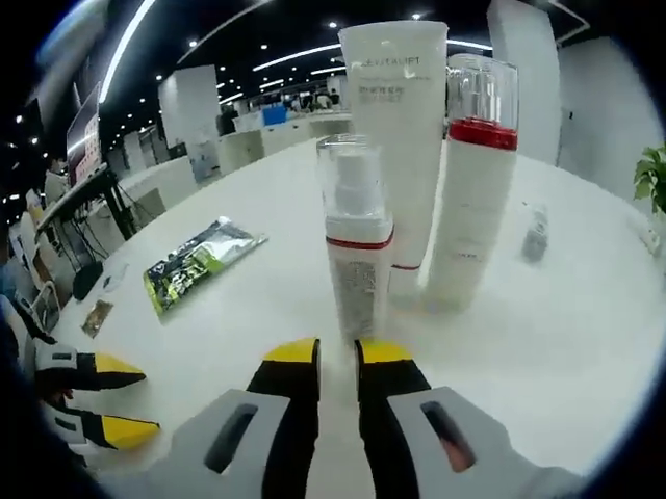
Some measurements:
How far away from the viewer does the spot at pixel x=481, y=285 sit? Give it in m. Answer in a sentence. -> The estimated depth of the spot at pixel x=481, y=285 from the camera is 0.17 m.
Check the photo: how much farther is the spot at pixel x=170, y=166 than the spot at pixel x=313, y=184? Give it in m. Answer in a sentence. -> The offset in depth of the spot at pixel x=170, y=166 relative to the spot at pixel x=313, y=184 is 1.00 m.
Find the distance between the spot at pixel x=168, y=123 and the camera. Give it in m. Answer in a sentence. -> Seen from the camera, the spot at pixel x=168, y=123 lies at a depth of 3.14 m.
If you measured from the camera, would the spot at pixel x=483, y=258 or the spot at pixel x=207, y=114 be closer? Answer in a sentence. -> In this photo, of the spot at pixel x=483, y=258 and the spot at pixel x=207, y=114, the one closer to the camera is the spot at pixel x=483, y=258.
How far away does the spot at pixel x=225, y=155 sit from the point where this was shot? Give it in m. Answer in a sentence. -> The spot at pixel x=225, y=155 is at a depth of 3.09 m.
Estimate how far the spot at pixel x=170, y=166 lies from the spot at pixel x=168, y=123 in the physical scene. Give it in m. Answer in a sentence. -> The distance of the spot at pixel x=168, y=123 from the spot at pixel x=170, y=166 is about 3.41 m.
